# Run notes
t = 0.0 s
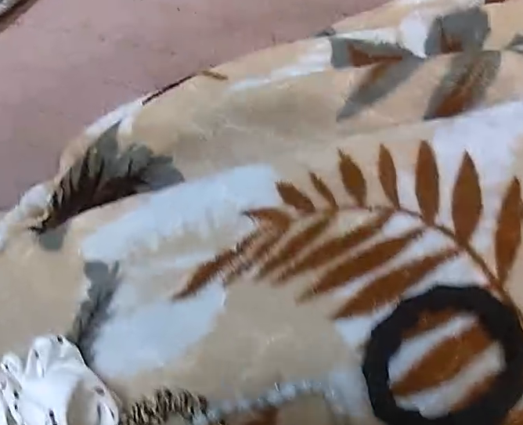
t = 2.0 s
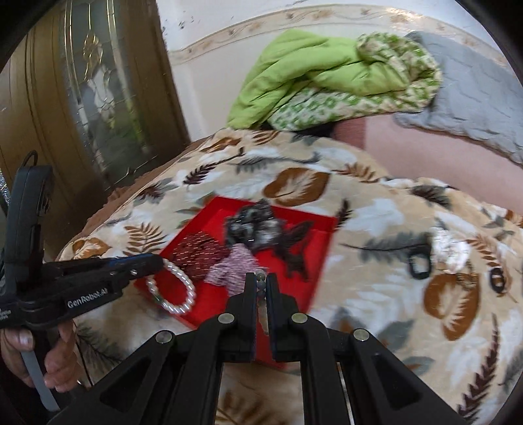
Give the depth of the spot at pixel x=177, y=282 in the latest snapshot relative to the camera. approximately 28.6 cm
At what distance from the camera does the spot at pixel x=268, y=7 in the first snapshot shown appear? approximately 32.1 cm
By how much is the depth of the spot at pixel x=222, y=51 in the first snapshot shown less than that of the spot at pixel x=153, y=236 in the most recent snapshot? 5.4 cm
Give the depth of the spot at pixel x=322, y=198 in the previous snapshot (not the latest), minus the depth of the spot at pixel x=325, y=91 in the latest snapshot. -25.6 cm
